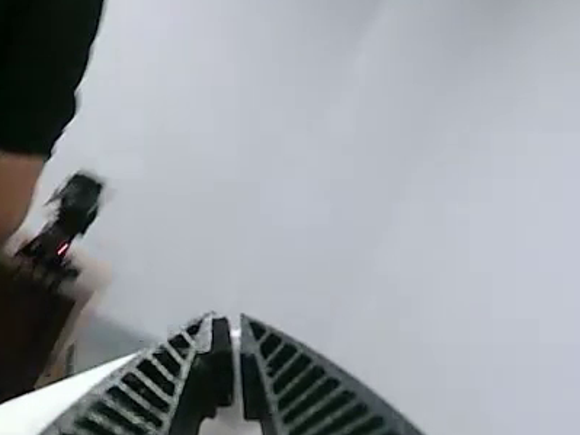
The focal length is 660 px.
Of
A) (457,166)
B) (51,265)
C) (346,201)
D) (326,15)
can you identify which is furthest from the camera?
(326,15)

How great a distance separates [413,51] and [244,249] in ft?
1.775

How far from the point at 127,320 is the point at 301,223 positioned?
449 millimetres

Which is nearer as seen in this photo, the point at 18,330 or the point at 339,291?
the point at 18,330

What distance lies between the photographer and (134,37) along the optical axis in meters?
1.450

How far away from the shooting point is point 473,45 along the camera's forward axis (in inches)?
45.59

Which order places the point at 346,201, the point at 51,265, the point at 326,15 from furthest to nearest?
1. the point at 326,15
2. the point at 346,201
3. the point at 51,265

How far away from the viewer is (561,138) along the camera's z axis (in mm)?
827

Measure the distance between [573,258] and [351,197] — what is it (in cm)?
58.8

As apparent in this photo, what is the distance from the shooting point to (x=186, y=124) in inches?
57.21

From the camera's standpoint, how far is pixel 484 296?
815 mm

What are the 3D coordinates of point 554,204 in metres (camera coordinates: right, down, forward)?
(0.308, -0.015, 0.779)

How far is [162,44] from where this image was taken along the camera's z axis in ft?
4.773

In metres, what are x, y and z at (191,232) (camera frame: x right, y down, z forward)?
(-0.217, 0.032, 1.444)

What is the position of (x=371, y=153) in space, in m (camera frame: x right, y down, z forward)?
(0.155, -0.122, 1.263)

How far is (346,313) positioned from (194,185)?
509 mm

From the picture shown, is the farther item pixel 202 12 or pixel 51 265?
pixel 202 12

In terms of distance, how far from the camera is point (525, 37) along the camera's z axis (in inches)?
40.11

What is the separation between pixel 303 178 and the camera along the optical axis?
132.2 cm

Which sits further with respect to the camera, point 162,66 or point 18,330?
point 162,66

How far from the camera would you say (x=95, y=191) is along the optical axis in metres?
0.829

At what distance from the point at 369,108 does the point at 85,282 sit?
690 mm

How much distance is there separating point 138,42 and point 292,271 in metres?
0.617
